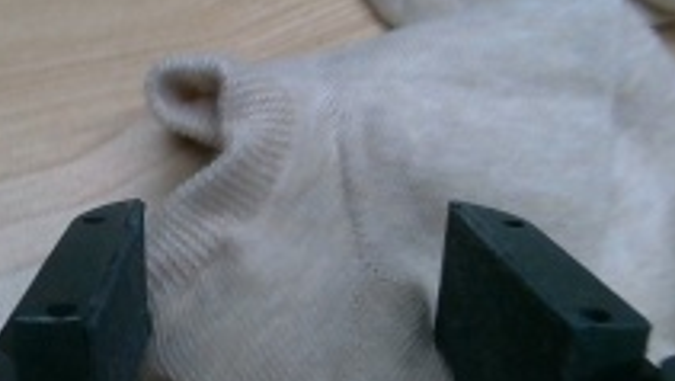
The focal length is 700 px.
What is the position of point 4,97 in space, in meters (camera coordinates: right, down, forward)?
(-0.066, -0.019, 0.130)

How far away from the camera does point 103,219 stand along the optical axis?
0.088 meters

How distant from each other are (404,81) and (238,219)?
0.040 m

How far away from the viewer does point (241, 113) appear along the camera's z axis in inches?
4.34

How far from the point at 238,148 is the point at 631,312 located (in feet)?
0.195

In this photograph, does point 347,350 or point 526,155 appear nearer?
point 347,350

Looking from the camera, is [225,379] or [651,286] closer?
[225,379]

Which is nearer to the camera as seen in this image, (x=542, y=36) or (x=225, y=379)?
(x=225, y=379)

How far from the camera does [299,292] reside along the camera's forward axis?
10.6cm

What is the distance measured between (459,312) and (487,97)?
0.050m

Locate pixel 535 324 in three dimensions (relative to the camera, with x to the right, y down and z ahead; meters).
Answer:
(0.021, 0.014, 0.077)

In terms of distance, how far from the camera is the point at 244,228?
10.9cm

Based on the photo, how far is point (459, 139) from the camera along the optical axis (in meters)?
0.124

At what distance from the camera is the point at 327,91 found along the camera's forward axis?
0.120 meters

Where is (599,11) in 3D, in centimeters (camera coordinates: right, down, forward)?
(4.7, -3.3, 13.8)

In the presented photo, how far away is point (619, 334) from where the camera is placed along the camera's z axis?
0.072m

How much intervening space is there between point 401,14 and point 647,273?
72 mm

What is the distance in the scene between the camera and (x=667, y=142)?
15.3 centimetres

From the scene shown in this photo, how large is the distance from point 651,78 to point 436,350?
0.306 ft

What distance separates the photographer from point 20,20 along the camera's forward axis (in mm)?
141

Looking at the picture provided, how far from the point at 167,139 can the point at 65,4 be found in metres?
0.042
